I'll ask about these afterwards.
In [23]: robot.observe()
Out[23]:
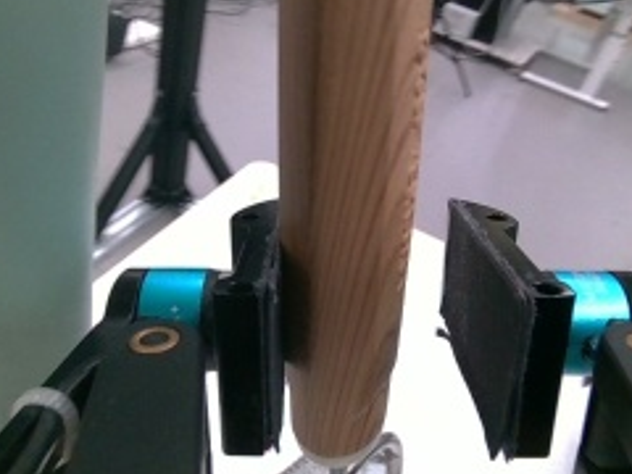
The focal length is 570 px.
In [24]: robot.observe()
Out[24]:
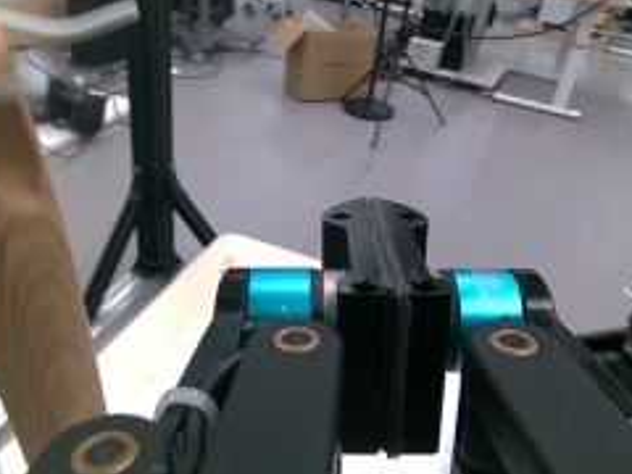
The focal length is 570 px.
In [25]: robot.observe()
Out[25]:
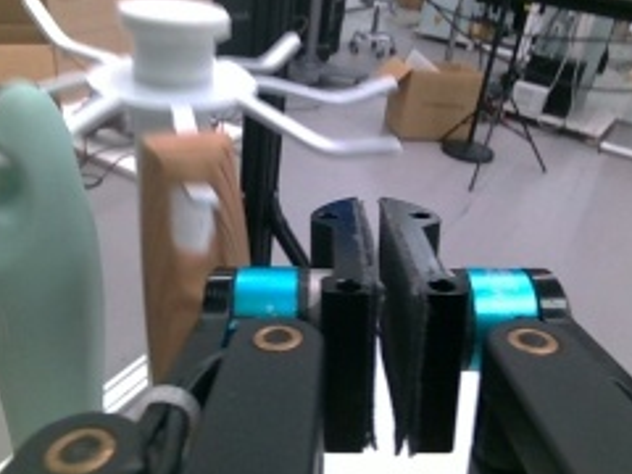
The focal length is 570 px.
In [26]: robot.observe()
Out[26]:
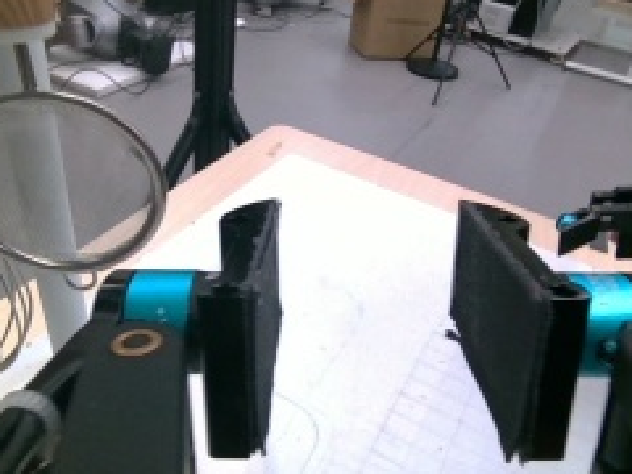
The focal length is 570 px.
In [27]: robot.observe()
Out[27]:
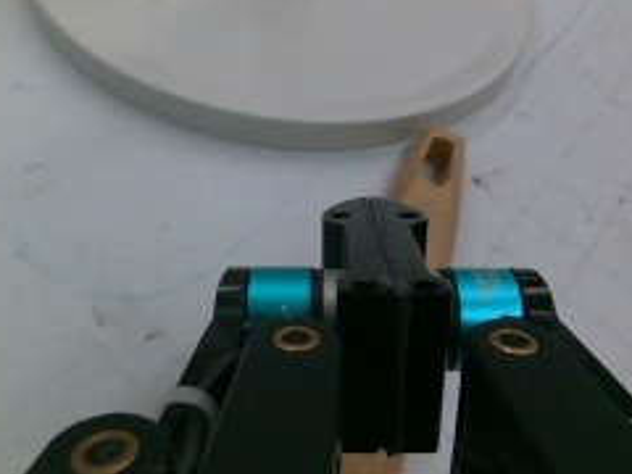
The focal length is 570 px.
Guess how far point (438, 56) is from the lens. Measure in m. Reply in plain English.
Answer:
Point (438, 56) lies at roughly 0.208 meters from the camera.
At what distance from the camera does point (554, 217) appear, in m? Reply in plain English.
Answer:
From the lens, point (554, 217) is about 0.188 meters away.
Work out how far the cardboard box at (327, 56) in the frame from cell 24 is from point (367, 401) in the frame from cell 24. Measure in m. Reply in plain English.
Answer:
The distance of the cardboard box at (327, 56) in the frame from cell 24 from point (367, 401) in the frame from cell 24 is about 2.999 meters.
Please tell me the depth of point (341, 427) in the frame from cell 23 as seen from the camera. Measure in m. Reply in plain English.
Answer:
The depth of point (341, 427) in the frame from cell 23 is 0.102 meters.
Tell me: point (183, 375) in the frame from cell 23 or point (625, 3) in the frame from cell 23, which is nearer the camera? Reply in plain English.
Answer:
In the depth comparison of point (183, 375) in the frame from cell 23 and point (625, 3) in the frame from cell 23, the closer one is point (183, 375) in the frame from cell 23.
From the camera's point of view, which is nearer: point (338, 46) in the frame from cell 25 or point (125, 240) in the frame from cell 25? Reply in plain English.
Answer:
Of point (338, 46) in the frame from cell 25 and point (125, 240) in the frame from cell 25, the shallower in depth is point (125, 240) in the frame from cell 25.
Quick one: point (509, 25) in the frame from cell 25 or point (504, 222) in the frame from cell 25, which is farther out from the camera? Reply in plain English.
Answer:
Between point (504, 222) in the frame from cell 25 and point (509, 25) in the frame from cell 25, the greater distance from the camera belongs to point (509, 25) in the frame from cell 25.
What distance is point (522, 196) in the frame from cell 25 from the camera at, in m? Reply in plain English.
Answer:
The photo places point (522, 196) in the frame from cell 25 at a depth of 2.623 meters.
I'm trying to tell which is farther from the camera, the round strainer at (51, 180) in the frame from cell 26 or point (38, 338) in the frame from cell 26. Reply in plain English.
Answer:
Between the round strainer at (51, 180) in the frame from cell 26 and point (38, 338) in the frame from cell 26, the more distant from the lens is point (38, 338) in the frame from cell 26.
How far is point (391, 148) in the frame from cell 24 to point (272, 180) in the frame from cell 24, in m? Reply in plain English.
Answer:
The Euclidean distance from point (391, 148) in the frame from cell 24 to point (272, 180) in the frame from cell 24 measures 0.672 meters.
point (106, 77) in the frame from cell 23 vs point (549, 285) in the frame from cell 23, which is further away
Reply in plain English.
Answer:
For point (106, 77) in the frame from cell 23 versus point (549, 285) in the frame from cell 23, the deeper object is point (106, 77) in the frame from cell 23.
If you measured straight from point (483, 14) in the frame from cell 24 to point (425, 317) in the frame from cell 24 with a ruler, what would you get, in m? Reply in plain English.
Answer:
Going straight from point (483, 14) in the frame from cell 24 to point (425, 317) in the frame from cell 24 covers 3.987 meters.
